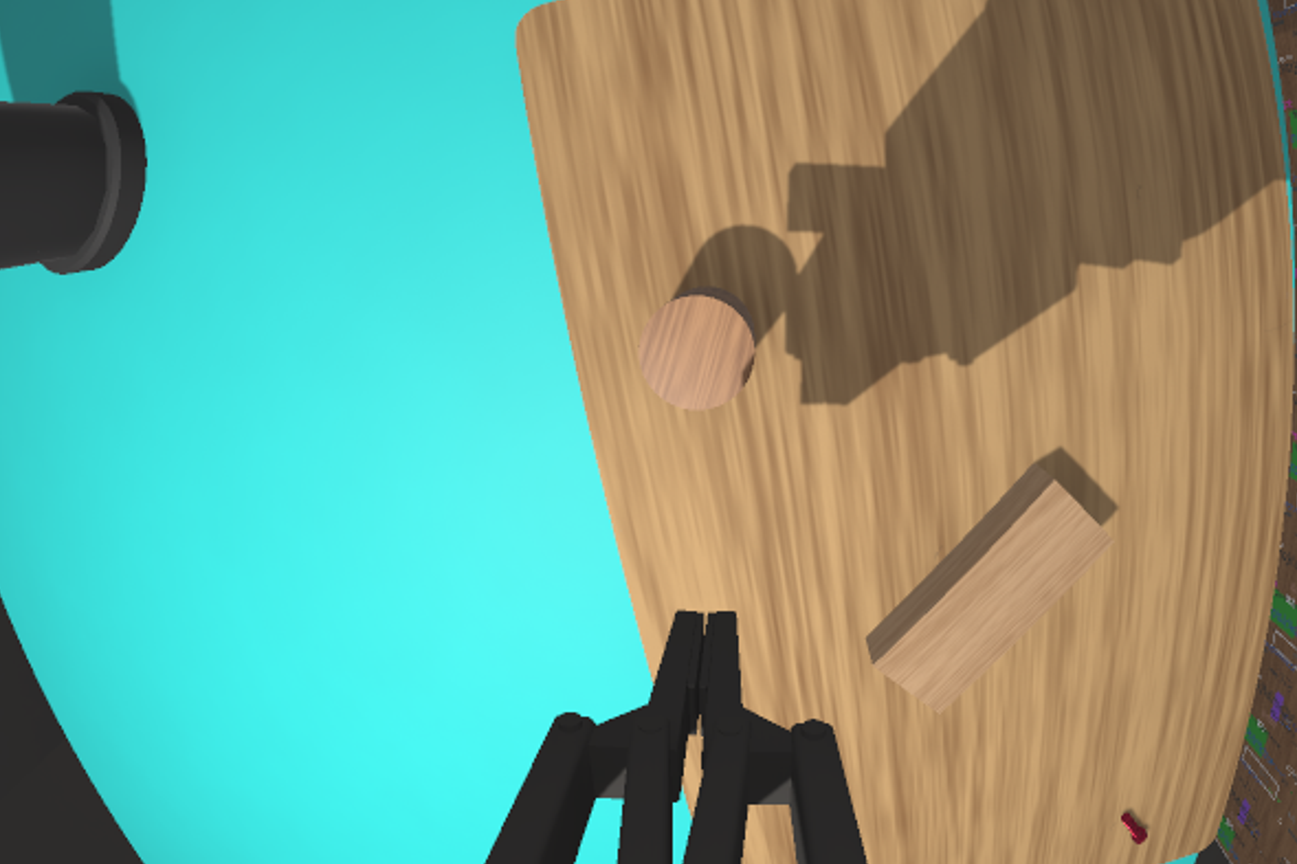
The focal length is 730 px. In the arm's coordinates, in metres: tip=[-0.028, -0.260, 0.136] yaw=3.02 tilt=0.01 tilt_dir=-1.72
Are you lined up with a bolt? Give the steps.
Bolt: pixel (1135, 829)
Spot straight below the gripper: (724, 484)
Gap right in the image ≈ 0.229 m
Gap up in the image ≈ -0.197 m
Image right, in the arm's axes = (cos(yaw), sin(yaw)) = (cos(3.02), sin(3.02)) = (-0.993, 0.121)
Image up, in the arm's axes = (-sin(yaw), cos(yaw)) = (-0.121, -0.993)
Move = gap right × image right + gap up × image up = 0.229 × (-0.993, 0.121) + (-0.197) × (-0.121, -0.993) = (-0.204, 0.223) m
Target = tip + move = (-0.028, -0.260) + (-0.204, 0.223) = (-0.232, -0.037) m
Length of the move = √((-0.204)² + 0.223²) = 0.302 m
Lined up (within 0.02 m)? 0.302 ≥ 0.02, so no
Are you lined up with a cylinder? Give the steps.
Cylinder: pixel (697, 348)
Spot straight below the gripper: (724, 484)
Gap right in the image ≈ -0.006 m
Gap up in the image ≈ 0.060 m
Image right, in the arm's axes = (cos(yaw), sin(yaw)) = (cos(3.02), sin(3.02)) = (-0.993, 0.121)
Image up, in the arm's axes = (-sin(yaw), cos(yaw)) = (-0.121, -0.993)
Move = gap right × image right + gap up × image up = -0.006 × (-0.993, 0.121) + 0.060 × (-0.121, -0.993) = (-0.001, -0.060) m
Target = tip + move = (-0.028, -0.260) + (-0.001, -0.060) = (-0.029, -0.320) m
Length of the move = √((-0.001)² + (-0.060)²) = 0.060 m
Lined up (within 0.02 m)? 0.060 ≥ 0.02, so no
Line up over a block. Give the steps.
Block: pixel (988, 590)
Spot straight below the gripper: (724, 484)
Gap right in the image ≈ 0.103 m
Gap up in the image ≈ -0.035 m
Image right, in the arm's axes = (cos(yaw), sin(yaw)) = (cos(3.02), sin(3.02)) = (-0.993, 0.121)
Image up, in the arm's axes = (-sin(yaw), cos(yaw)) = (-0.121, -0.993)
Move = gap right × image right + gap up × image up = 0.103 × (-0.993, 0.121) + (-0.035) × (-0.121, -0.993) = (-0.098, 0.047) m
Target = tip + move = (-0.028, -0.260) + (-0.098, 0.047) = (-0.126, -0.213) m
Length of the move = √((-0.098)² + 0.047²) = 0.109 m
Lined up to begin with (within 0.02 m)? 0.109 ≥ 0.02, so no
